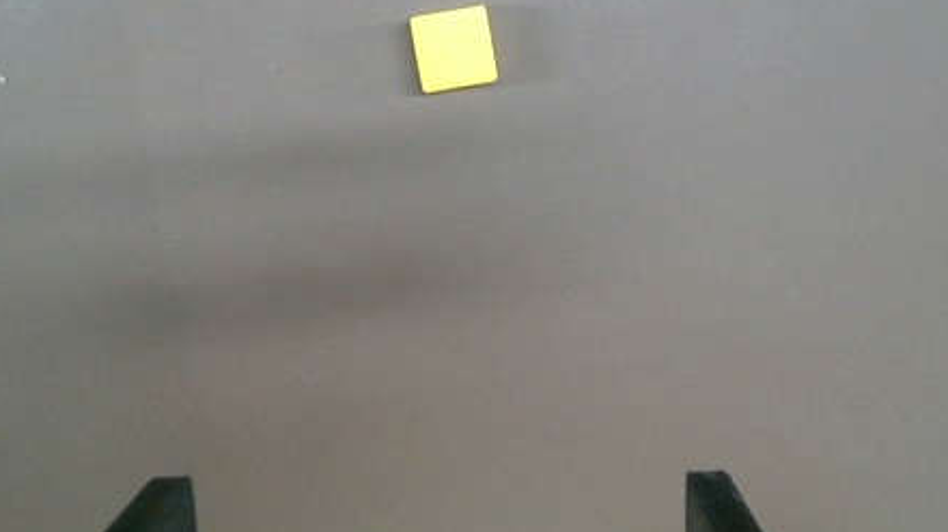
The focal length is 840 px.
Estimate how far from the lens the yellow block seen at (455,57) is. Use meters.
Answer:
0.540m
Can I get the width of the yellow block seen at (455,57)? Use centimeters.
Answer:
4.7cm
